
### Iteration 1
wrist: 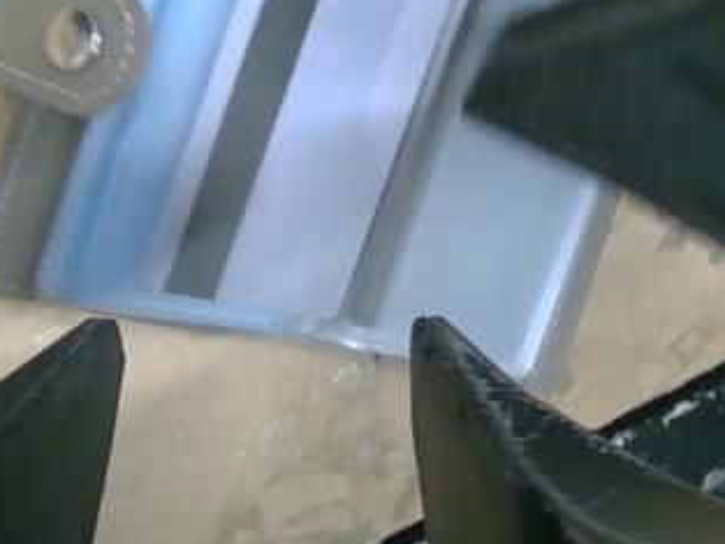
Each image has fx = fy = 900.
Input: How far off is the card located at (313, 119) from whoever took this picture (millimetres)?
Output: About 184 millimeters from the camera.
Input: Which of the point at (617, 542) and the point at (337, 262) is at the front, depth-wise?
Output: Going with the point at (617, 542).
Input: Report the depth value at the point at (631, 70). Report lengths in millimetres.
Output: Its depth is about 150 millimeters.
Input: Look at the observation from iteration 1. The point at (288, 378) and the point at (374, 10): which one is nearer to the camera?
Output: That would be the point at (374, 10).

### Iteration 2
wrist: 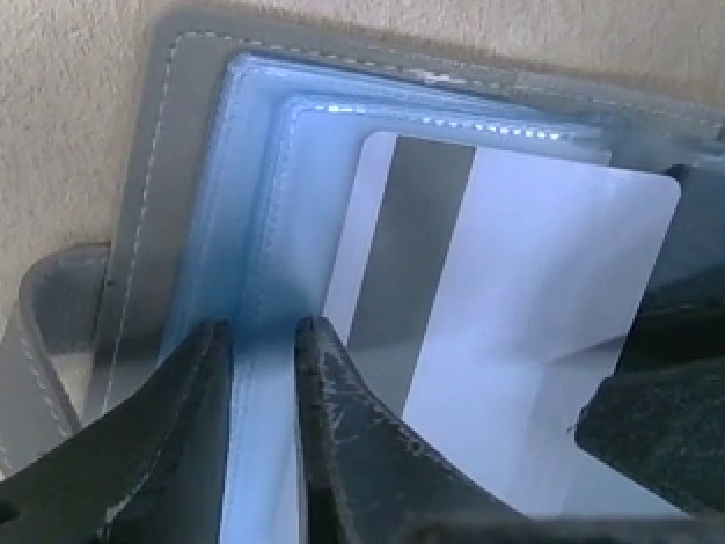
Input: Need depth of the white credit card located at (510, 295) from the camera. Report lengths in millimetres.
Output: 156 millimeters.

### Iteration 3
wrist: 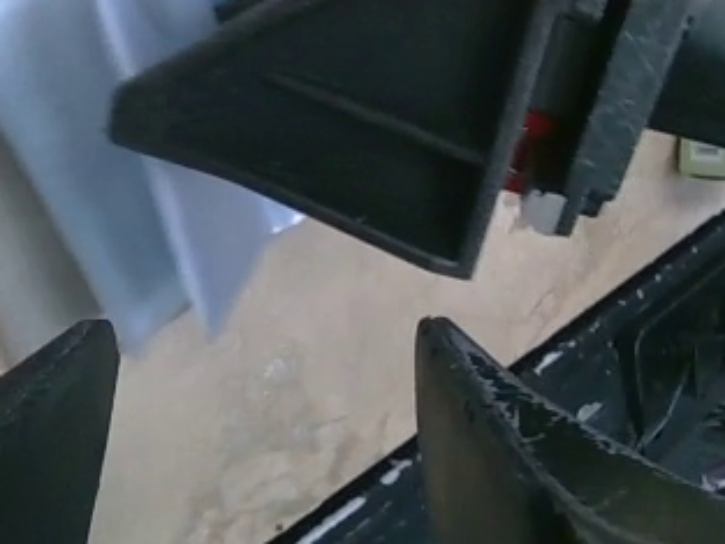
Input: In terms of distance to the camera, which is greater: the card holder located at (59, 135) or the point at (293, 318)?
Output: The point at (293, 318) is deeper.
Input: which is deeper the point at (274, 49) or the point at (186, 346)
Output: The point at (186, 346).
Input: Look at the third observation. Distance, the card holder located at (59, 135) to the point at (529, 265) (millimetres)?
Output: roughly 205 millimeters
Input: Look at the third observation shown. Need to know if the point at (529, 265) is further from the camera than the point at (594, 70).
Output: Yes
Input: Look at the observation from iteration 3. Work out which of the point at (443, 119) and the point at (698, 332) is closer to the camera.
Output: Should be the point at (443, 119).
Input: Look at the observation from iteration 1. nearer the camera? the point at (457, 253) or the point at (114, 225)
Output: That's the point at (114, 225).
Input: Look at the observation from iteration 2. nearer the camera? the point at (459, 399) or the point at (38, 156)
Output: The point at (38, 156) is closer to the camera.
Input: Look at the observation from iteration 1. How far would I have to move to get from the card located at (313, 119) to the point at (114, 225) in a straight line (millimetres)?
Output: Close to 46 millimeters.
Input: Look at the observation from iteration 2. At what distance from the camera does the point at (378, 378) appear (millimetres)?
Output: About 159 millimeters from the camera.
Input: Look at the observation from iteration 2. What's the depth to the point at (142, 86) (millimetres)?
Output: It's 133 millimeters away.
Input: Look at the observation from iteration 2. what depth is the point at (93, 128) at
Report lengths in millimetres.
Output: I'd estimate 134 millimeters.
